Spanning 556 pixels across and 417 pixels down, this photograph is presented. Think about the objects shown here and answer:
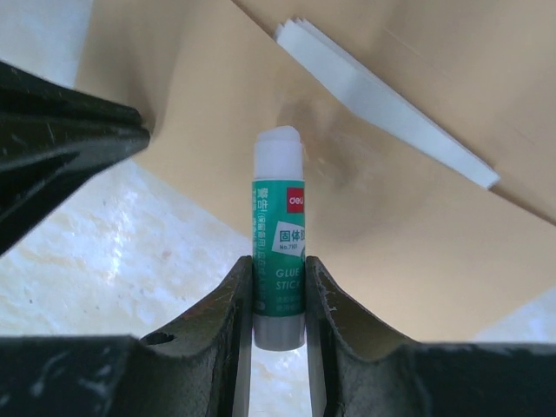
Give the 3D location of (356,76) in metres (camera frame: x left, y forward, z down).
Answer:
(-0.029, 0.136, -0.048)

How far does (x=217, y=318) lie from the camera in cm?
8.5

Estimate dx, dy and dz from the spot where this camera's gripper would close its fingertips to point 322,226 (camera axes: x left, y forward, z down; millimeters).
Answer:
(-19, 24, -13)

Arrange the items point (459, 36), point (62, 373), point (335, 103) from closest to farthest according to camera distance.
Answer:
point (62, 373) → point (459, 36) → point (335, 103)

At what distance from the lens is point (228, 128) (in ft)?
0.53

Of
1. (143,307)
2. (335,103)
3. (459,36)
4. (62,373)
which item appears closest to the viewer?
(62,373)

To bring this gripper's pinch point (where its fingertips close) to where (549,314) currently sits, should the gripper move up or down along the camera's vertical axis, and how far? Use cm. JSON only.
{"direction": "down", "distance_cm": 2.6}

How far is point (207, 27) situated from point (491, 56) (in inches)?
4.03

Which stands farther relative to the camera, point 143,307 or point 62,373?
point 143,307

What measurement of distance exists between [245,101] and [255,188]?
4.2 centimetres

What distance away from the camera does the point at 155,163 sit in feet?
0.60

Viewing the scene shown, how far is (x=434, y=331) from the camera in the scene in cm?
18.5

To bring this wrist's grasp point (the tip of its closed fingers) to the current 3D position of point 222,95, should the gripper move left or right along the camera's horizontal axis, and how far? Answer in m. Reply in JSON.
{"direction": "left", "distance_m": 0.024}

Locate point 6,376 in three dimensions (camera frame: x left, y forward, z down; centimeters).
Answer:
(2.3, 3.2, 1.4)

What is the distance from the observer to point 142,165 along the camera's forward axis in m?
0.18

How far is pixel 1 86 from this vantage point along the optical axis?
0.11m

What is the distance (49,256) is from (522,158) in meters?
0.26

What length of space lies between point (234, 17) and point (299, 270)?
3.77 inches

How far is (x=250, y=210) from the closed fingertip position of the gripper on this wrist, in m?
0.04

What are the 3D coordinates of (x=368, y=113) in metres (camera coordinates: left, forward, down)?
(-0.035, 0.141, -0.036)

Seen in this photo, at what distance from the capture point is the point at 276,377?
0.24 m

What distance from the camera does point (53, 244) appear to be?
0.23 meters

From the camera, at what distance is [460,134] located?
137 millimetres

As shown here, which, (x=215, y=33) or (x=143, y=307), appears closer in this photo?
(x=215, y=33)

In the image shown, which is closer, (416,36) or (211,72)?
(416,36)

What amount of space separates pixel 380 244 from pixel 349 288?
31mm
